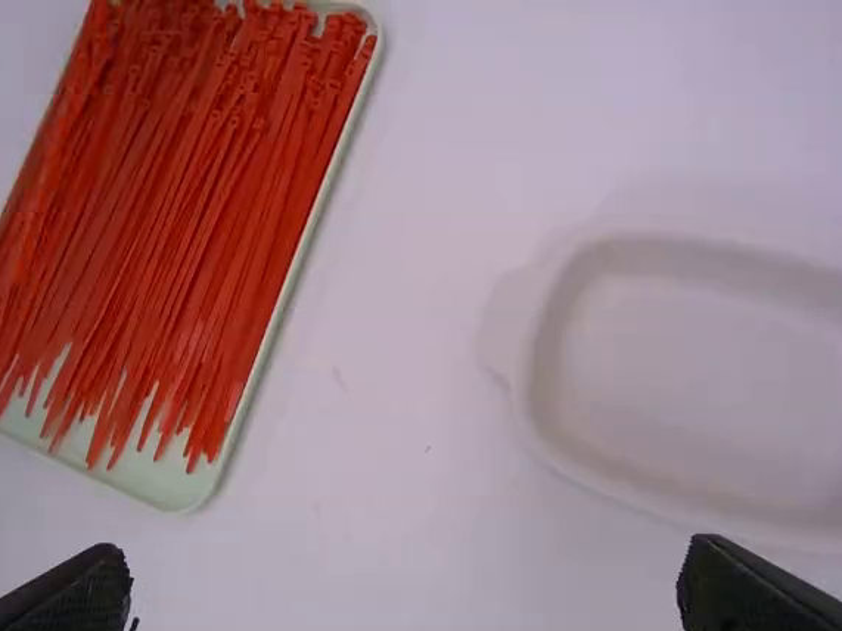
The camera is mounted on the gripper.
Q: How far is it from the fingertips to the shallow white dish seen at [687, 375]?
A: about 0.278 m
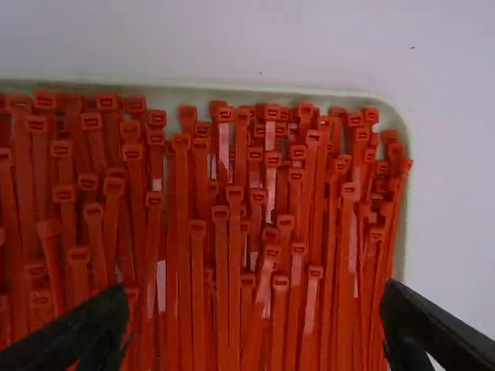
Q: How far is it from the fingertips to the strap seen at [196, 226]?
A: about 0.076 m
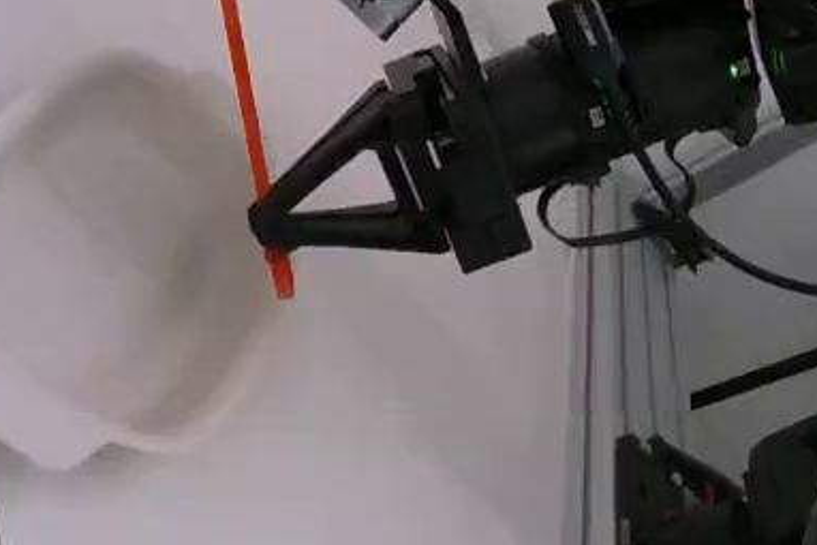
Q: How far is it from the fingertips to the shallow white dish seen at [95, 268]?
A: about 0.317 m
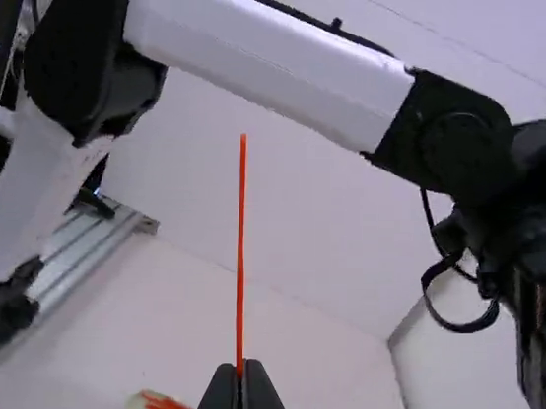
Q: How far is it from the fingertips to the strap?
A: about 0.227 m
